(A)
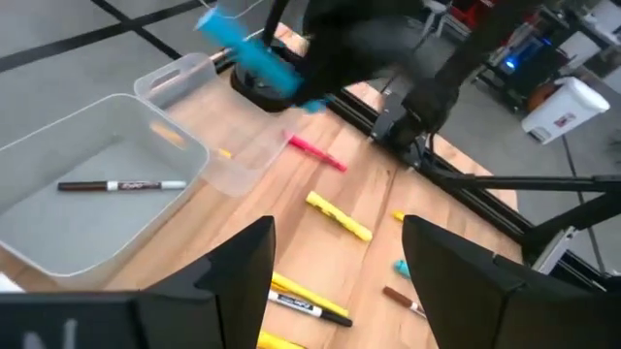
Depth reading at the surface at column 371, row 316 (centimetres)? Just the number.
44

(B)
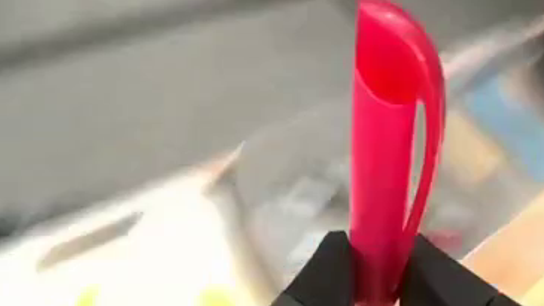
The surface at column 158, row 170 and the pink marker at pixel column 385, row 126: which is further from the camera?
surface at column 158, row 170

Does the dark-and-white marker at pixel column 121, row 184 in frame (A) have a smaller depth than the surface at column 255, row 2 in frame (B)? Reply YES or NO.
YES.

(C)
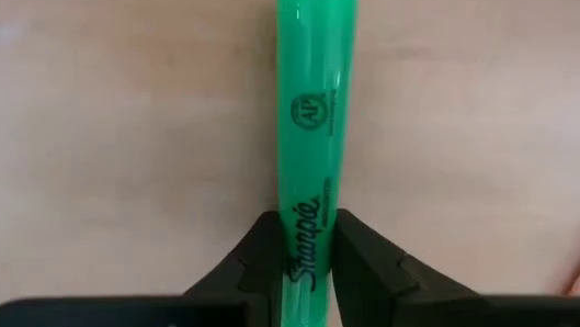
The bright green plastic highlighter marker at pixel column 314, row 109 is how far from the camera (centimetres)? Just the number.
8

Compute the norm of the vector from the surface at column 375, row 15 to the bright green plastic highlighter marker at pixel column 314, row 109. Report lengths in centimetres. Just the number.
3

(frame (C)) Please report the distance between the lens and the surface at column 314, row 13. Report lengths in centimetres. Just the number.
7

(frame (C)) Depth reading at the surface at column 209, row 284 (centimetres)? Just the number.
6

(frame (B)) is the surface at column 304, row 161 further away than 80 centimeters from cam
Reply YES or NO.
NO.

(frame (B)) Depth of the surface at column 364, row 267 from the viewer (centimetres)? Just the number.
9

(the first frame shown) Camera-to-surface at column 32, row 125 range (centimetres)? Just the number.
123

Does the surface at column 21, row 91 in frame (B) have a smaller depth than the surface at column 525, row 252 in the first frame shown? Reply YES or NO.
NO.

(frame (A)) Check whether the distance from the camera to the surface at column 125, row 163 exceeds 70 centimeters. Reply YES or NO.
NO.

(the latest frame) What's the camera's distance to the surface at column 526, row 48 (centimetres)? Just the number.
10

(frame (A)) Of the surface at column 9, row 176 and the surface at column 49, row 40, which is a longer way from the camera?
surface at column 49, row 40

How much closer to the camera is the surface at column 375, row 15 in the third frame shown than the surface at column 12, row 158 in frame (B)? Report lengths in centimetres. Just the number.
119

